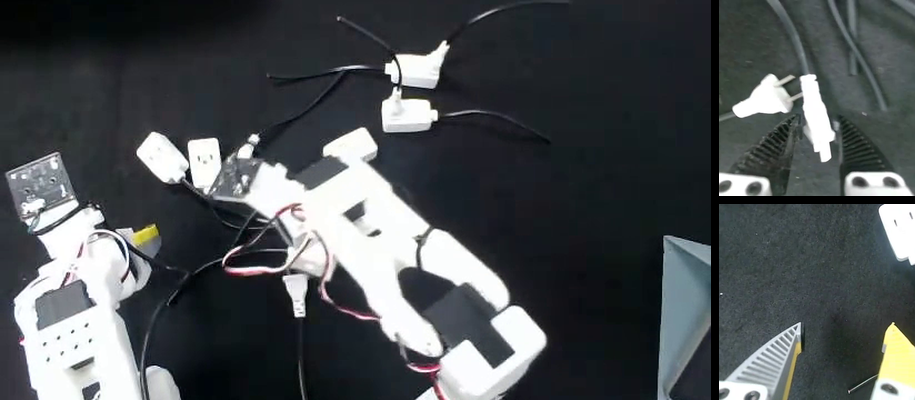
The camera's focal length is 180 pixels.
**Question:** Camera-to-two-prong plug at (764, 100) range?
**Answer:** 115mm

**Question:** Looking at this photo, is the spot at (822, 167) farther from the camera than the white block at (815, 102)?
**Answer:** Yes

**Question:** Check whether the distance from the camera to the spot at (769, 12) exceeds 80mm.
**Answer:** Yes

